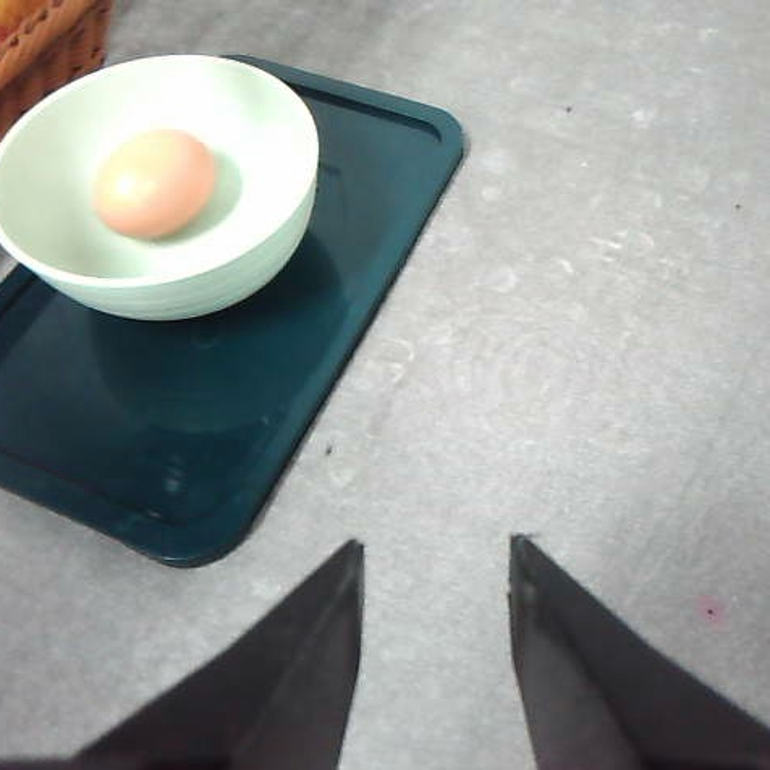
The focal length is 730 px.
<question>Which would leave less of the scene visible when the robot holds it up to its camera, the pale egg near (156, 181) or the bowl near (246, 114)?
[A] the bowl
[B] the pale egg</question>
<answer>A</answer>
<question>To push the pale egg near (156, 181) out of the shot without it ever being centred, should the camera turn left or right?
[A] right
[B] left</question>
<answer>A</answer>
<question>Which side should I shove the bowl near (246, 114) from, right or left, so it slides out of the frame across the closer side edge?
[A] right
[B] left</question>
<answer>A</answer>
<question>Which one could be packed into the other's tight-fitting case, the bowl near (246, 114) or the pale egg near (156, 181)?
[A] the pale egg
[B] the bowl</question>
<answer>A</answer>
